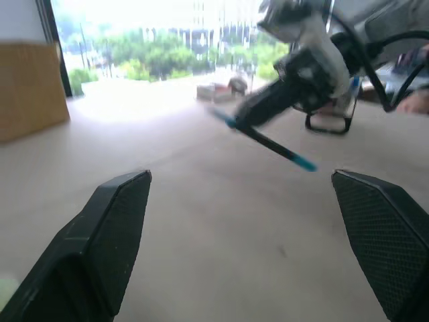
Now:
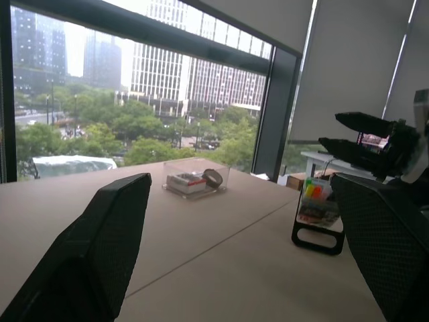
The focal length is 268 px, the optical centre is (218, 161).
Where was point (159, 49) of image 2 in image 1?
out of view
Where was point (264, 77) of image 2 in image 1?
out of view
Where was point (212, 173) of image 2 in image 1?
[238, 79]
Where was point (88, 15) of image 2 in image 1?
out of view
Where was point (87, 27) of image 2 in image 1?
out of view
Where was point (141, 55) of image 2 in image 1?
out of view
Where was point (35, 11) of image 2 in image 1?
out of view
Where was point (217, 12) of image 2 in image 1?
out of view
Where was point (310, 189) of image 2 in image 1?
hidden
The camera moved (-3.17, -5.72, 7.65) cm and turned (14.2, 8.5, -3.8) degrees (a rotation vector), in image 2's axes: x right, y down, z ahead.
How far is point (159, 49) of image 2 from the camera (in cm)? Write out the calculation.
Same point in image 1: out of view, so can't triangulate
Estimated depth ≈ 98.0 cm
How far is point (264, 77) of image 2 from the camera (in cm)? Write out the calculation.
Same point in image 1: out of view, so can't triangulate
Estimated depth ≈ 139.3 cm
